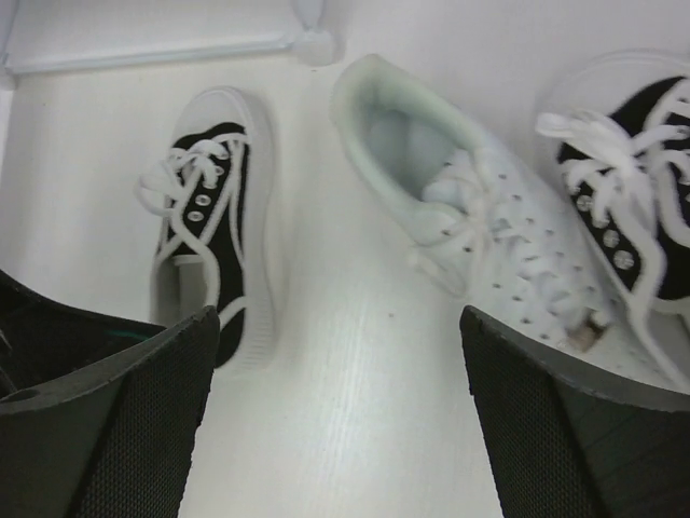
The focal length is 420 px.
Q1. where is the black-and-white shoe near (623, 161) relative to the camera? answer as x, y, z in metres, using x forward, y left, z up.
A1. (0.216, -0.146, 0.051)

